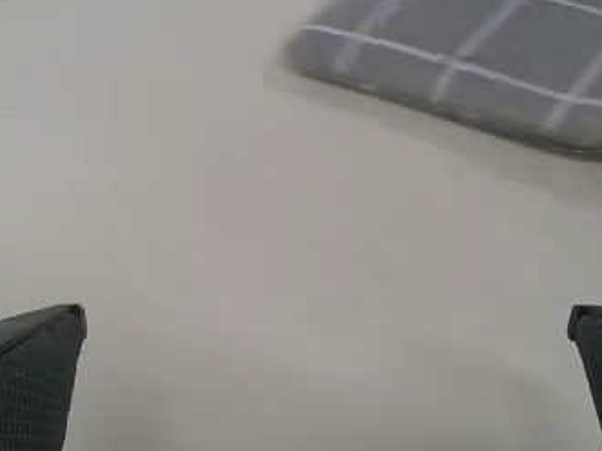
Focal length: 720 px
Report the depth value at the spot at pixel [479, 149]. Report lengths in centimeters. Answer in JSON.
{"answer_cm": 18.4}
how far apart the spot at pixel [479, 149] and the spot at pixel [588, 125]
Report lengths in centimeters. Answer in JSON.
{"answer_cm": 2.6}
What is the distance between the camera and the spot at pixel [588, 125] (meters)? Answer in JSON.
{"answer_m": 0.182}
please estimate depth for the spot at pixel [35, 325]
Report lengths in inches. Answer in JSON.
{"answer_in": 3.2}
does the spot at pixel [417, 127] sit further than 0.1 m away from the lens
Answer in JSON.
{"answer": true}
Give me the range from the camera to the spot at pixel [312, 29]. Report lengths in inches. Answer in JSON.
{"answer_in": 9.0}
